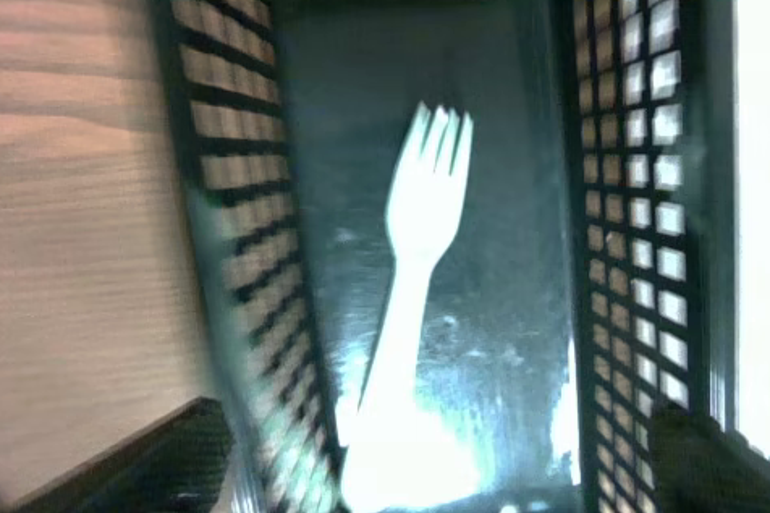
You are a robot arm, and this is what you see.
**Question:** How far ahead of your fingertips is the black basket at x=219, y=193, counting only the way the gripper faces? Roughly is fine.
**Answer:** about 49 mm

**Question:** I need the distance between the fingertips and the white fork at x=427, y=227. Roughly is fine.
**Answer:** about 113 mm

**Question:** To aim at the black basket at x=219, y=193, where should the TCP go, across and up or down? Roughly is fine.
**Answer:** 51 mm to the left / 27 mm up

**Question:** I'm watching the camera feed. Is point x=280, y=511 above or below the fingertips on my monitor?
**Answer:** below

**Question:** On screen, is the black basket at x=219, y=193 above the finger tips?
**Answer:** yes

